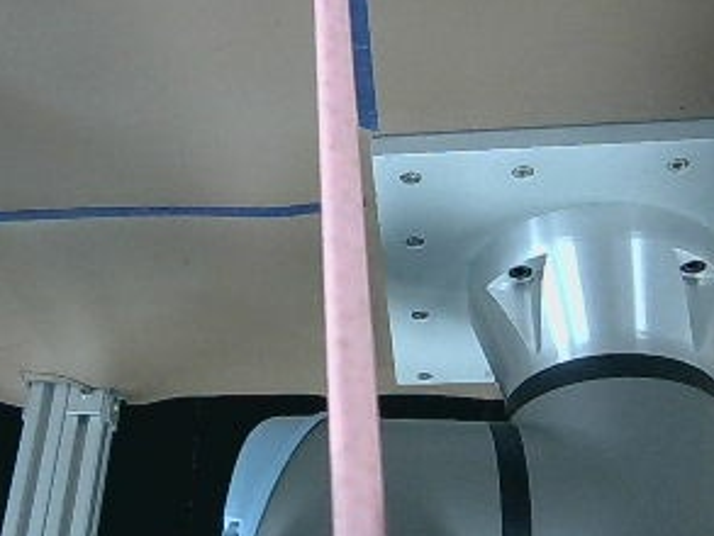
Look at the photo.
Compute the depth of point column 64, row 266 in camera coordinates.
Point column 64, row 266 sits about 28.0 inches away.

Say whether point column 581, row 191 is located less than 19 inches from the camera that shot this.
no

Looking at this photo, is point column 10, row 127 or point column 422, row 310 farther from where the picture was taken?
Point column 422, row 310 is the more distant one.

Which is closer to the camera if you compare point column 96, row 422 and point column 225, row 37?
That would be point column 225, row 37.

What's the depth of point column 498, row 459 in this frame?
I'd estimate 22.6 inches.

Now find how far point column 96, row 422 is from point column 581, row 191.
I get 15.9 inches.

